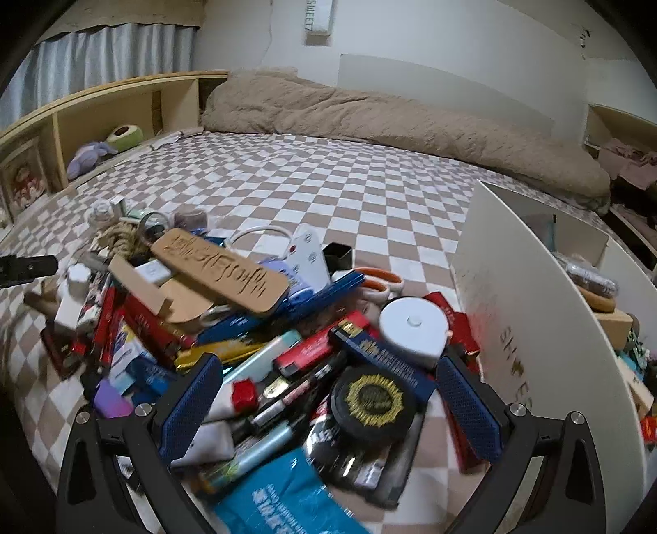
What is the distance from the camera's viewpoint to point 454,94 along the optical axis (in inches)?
32.69

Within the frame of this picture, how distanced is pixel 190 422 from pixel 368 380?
9.4cm

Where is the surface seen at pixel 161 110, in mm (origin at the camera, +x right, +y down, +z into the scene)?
(-828, -840, 813)

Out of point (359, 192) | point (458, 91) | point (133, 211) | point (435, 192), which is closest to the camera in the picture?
point (133, 211)

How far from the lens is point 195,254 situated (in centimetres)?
21.6

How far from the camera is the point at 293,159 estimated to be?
22.61 inches

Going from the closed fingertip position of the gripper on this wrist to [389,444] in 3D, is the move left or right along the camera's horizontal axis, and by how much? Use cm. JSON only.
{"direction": "right", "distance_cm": 3.2}

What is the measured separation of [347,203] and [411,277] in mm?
188

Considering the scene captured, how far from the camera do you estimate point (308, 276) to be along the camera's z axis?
8.95 inches

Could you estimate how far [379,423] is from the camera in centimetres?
11.2

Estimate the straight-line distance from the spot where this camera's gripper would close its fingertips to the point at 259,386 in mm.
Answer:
57

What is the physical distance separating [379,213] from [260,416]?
13.17 inches

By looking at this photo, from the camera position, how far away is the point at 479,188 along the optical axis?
20.7 cm

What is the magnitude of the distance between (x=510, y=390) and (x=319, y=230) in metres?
0.273

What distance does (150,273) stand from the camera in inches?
7.92

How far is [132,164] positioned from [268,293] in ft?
2.519

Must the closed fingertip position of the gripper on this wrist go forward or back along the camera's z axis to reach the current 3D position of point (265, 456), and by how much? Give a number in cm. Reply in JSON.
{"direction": "back", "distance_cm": 2.4}

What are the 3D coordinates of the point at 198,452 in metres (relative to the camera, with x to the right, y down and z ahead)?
(-0.067, 0.086, 0.094)

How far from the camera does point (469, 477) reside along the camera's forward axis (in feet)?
0.353

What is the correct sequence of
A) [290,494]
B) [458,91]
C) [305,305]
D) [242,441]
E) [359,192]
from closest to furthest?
[290,494], [242,441], [305,305], [359,192], [458,91]

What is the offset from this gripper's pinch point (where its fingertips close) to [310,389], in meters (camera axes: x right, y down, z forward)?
(-0.013, 0.024, 0.007)

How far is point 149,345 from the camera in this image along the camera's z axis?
151 mm

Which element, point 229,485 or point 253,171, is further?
point 253,171

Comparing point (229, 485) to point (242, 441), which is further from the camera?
point (242, 441)

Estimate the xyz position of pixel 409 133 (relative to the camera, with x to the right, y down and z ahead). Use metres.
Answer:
(0.279, -0.535, 0.765)

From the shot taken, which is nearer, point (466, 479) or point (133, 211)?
point (466, 479)

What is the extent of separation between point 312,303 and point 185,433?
13.6 centimetres
